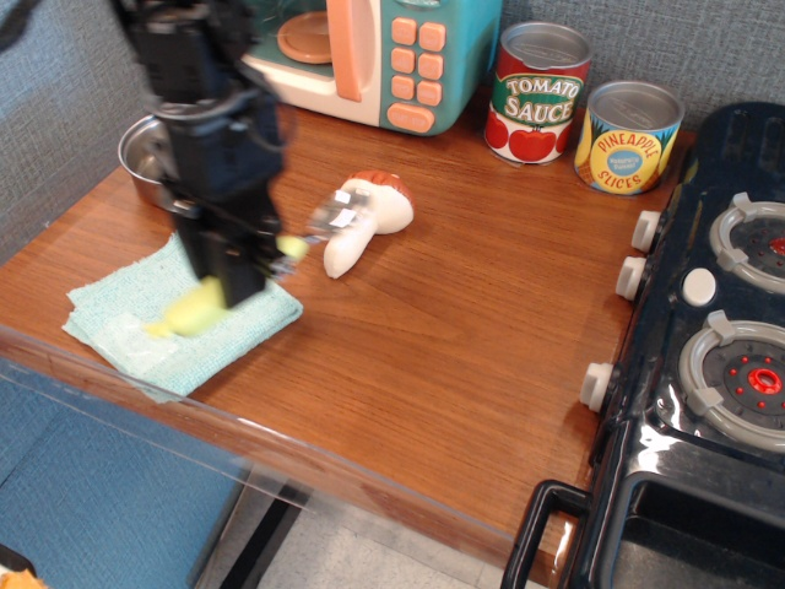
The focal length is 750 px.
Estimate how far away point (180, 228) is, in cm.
37.8
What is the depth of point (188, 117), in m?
0.312
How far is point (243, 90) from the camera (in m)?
0.332
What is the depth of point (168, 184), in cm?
38.8
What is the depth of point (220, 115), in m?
0.318
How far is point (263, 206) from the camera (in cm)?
33.9
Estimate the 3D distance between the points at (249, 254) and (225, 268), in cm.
1.5
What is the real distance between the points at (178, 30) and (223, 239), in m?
0.095
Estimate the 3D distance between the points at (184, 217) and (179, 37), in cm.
10.0
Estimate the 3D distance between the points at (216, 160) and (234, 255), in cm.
4.6
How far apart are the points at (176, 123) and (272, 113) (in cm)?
4.8
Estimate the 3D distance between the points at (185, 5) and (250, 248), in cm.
10.8
